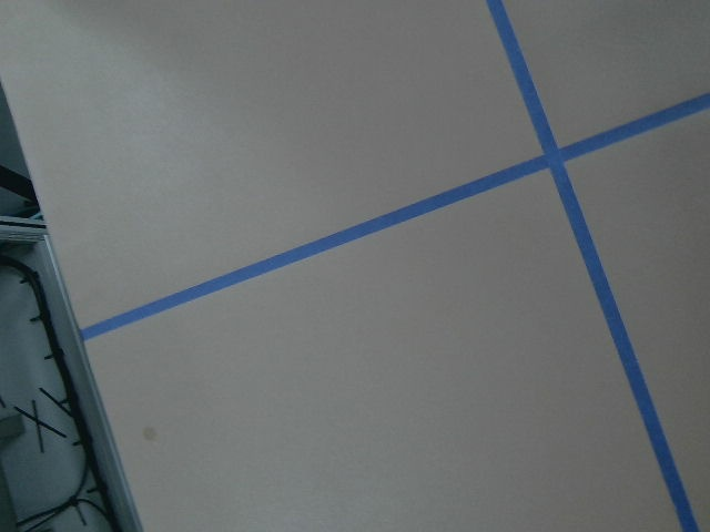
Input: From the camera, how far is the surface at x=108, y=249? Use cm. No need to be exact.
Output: Roughly 42 centimetres
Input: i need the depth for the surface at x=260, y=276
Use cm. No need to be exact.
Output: Roughly 40 centimetres
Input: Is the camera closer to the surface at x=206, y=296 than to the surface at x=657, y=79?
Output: No
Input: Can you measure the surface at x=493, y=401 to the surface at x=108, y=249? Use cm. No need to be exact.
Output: Roughly 32 centimetres
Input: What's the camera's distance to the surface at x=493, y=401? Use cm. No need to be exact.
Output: Roughly 37 centimetres
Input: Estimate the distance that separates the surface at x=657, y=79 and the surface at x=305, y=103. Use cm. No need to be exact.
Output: Roughly 24 centimetres
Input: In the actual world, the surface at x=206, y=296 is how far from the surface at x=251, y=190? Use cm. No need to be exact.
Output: Roughly 9 centimetres
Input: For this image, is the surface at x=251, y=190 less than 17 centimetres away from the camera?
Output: No
